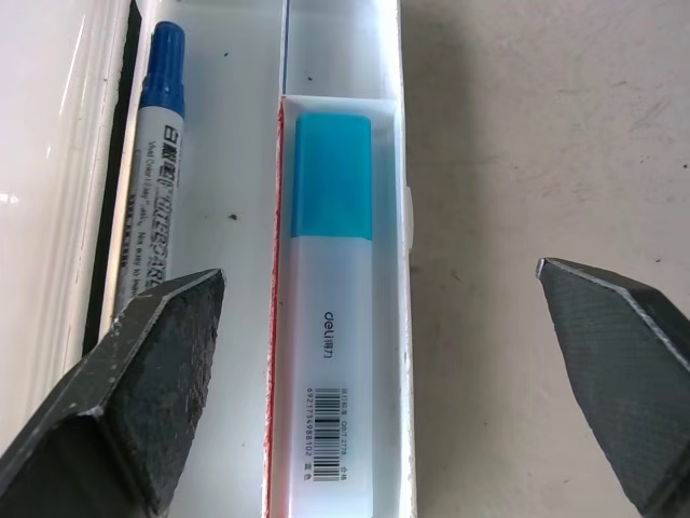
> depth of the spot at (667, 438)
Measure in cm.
6 centimeters or so.
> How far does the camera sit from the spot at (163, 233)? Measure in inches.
Depth: 5 inches.
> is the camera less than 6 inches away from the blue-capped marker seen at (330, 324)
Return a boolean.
true
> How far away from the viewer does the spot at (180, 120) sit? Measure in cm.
About 13 centimeters.
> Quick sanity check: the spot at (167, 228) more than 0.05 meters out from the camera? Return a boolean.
true
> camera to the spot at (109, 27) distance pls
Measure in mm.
Depth: 125 millimeters.
